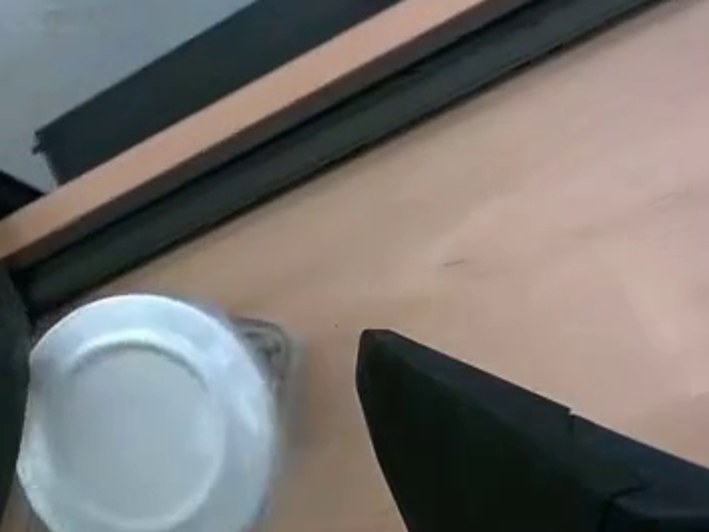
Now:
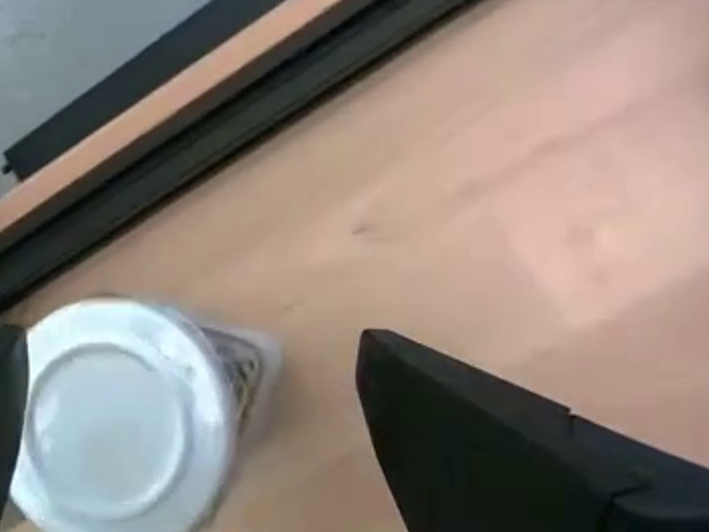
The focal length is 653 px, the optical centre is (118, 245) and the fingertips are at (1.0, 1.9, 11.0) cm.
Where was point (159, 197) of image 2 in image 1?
[232, 210]
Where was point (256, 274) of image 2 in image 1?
[334, 297]
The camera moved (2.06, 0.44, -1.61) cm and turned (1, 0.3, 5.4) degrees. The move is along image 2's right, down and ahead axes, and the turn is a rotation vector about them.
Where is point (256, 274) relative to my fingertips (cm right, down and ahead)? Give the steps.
Match in image 1: (334, 297)
Lens distortion: small
Corrected for the turn = (334, 297) rotated by (-1, -0.3, -5.4) degrees = (335, 288)
Disparity in x = 335 - 256 = 79 px
Pixels from centre = 335 - 118 = 217 px
Depth = (focal length * move right - pixels from centre * move ahead) / disparity = (653 * 2.06 - 217 * (-1.61)) / 79 = (1345.18 - (-349.37)) / 79 = 1694.55 / 79 = 21.4 cm
Right of the camera = (x - centre x) * depth / focal length = (256 - 118) * 21.4 / 653 = 4.5 cm
Down from the camera = (y - centre y) * depth / focal length = (274 - 245) * 21.4 / 653 = 1.0 cm
From the fingertips = (right, down, depth) - fingertips = (4.5, 1.0, 21.4) - (1.0, 1.9, 11.0) = (3.5, -0.9, 10.4) cm
Would closing now pinch that exact spot? no
